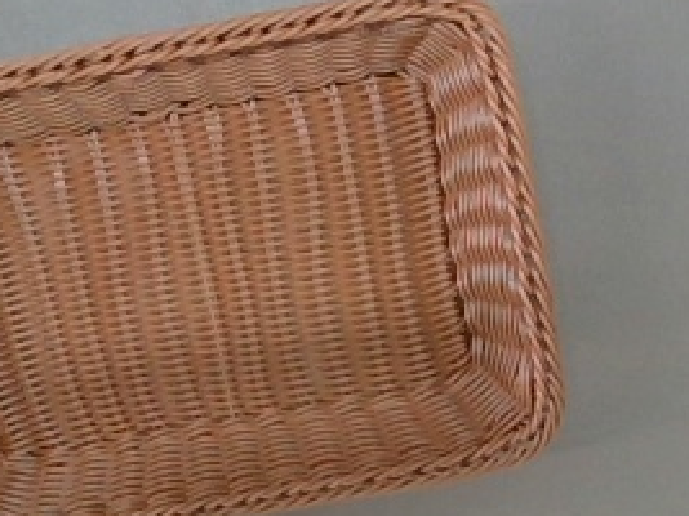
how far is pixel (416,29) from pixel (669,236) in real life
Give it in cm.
Best guess: 18.8 cm.
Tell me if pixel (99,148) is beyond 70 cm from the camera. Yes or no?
no
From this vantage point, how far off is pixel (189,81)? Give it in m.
It's 0.495 m away.
